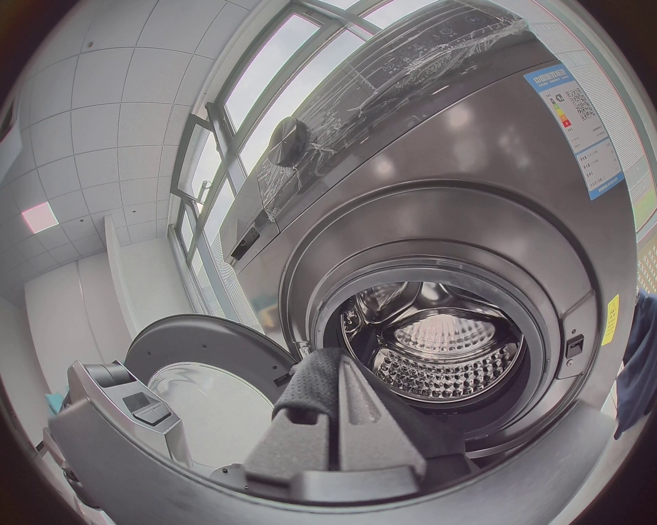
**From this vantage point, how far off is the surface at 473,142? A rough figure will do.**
9 centimeters or so.

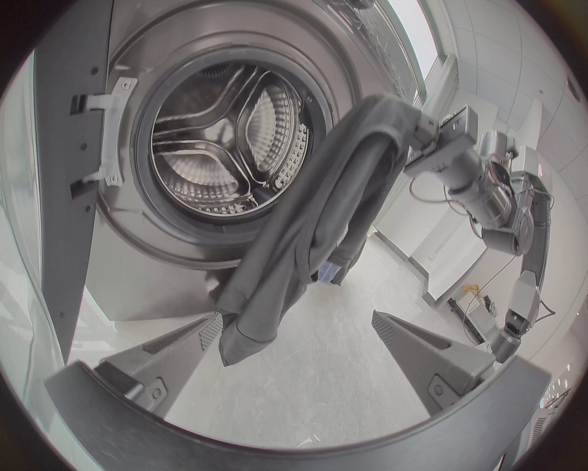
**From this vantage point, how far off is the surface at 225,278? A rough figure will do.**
36 centimeters or so.

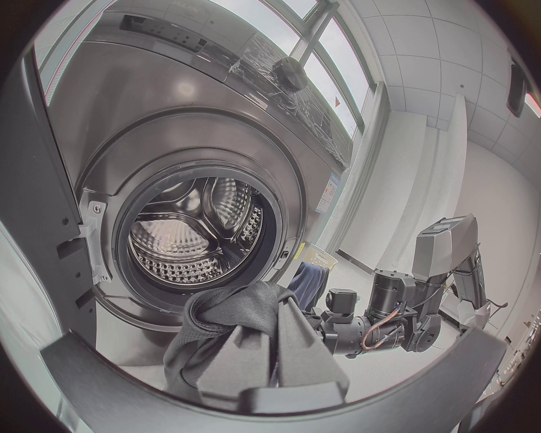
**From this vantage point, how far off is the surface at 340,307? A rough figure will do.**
16 centimeters or so.

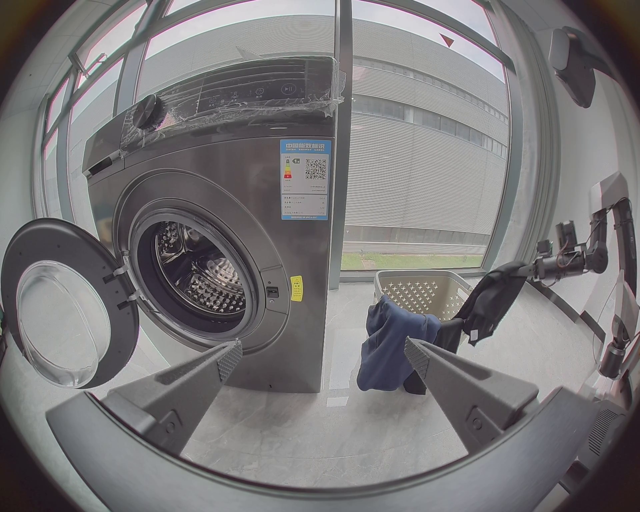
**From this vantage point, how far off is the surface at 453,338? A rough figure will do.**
41 centimeters or so.

